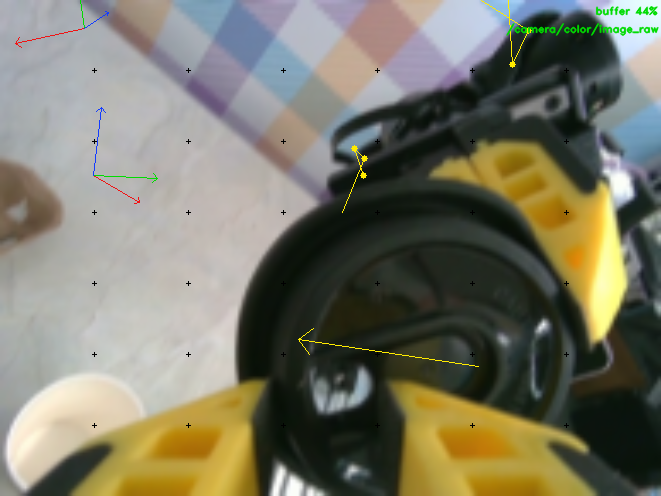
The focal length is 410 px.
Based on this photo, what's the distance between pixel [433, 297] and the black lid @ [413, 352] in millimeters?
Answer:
Best guess: 14 mm.
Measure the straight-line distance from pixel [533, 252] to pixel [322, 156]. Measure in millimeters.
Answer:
roughly 767 mm
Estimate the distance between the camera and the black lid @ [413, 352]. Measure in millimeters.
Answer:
Looks like 98 mm.
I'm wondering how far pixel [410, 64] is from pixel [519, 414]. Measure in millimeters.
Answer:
Around 700 mm.
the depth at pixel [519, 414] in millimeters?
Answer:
101 mm.
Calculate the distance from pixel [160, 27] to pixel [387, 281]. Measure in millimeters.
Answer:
Looks like 849 mm.
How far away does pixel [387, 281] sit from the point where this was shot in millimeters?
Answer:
The depth is 95 mm.
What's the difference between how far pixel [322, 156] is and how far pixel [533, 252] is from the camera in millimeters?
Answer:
About 740 mm further away.
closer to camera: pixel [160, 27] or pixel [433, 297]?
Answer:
The nearer one is pixel [433, 297].
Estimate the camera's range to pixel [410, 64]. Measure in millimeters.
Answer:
Roughly 694 mm from the viewpoint.
